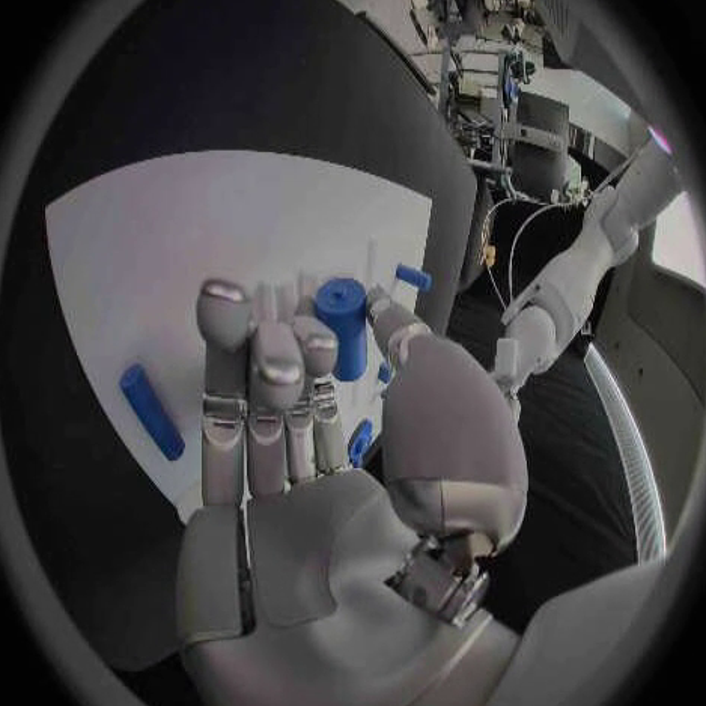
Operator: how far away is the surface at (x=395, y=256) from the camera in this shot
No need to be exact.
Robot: 236 millimetres
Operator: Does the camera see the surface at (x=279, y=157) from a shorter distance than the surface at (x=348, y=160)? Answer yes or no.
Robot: yes
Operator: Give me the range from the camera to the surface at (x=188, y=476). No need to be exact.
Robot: 114 millimetres
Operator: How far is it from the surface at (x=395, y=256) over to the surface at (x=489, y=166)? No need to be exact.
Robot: 1100 millimetres
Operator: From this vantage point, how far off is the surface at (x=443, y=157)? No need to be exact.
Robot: 261 millimetres
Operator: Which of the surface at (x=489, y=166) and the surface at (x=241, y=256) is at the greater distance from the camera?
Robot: the surface at (x=489, y=166)
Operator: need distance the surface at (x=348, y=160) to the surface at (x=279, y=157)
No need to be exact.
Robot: 65 millimetres
